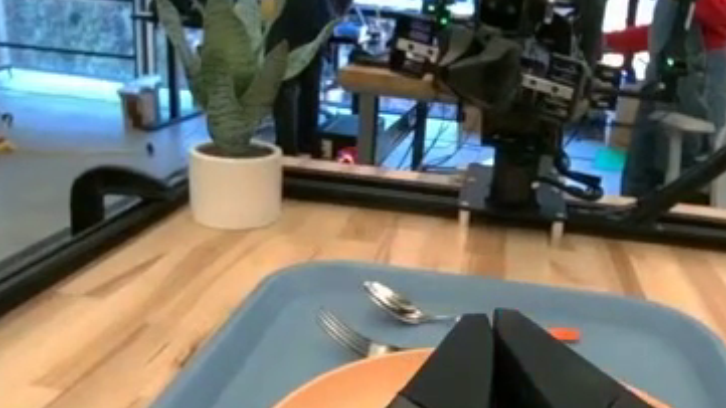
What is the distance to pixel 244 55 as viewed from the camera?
2.040ft

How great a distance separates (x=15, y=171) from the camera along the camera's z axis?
132.71 inches

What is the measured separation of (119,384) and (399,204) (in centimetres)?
41.2

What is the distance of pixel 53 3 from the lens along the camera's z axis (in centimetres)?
423.1

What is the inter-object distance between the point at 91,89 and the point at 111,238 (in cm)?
411.9

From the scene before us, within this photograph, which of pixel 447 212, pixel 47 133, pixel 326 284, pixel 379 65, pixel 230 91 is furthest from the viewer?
pixel 47 133

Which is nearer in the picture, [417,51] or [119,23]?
[417,51]

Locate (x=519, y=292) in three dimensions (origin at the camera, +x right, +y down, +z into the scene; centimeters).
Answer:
(12.6, 7.1, 51.2)

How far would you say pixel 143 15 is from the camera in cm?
404.1

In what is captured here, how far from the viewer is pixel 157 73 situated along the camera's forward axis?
4196mm

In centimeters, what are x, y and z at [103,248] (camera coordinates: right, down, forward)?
(-22.6, 4.0, 59.7)

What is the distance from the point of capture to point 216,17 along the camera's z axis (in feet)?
1.966

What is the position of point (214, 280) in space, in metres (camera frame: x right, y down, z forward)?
(-0.122, 0.064, 0.553)

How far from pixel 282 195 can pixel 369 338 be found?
33.3cm

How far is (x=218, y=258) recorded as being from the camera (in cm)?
60.0

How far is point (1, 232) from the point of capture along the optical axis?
265.2 cm

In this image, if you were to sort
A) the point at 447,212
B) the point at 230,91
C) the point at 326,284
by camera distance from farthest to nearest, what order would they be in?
the point at 447,212
the point at 230,91
the point at 326,284

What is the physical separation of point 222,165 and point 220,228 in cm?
6.4

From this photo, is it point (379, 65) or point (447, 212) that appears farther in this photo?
point (379, 65)

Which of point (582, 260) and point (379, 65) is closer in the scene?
point (582, 260)

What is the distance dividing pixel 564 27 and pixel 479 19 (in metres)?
0.091

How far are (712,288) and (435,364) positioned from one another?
615 mm

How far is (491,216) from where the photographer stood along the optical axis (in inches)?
28.44
